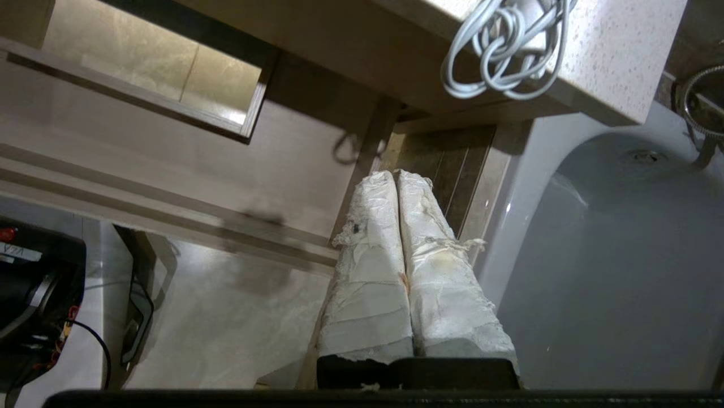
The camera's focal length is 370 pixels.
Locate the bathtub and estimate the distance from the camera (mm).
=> <622, 255>, 957 millimeters
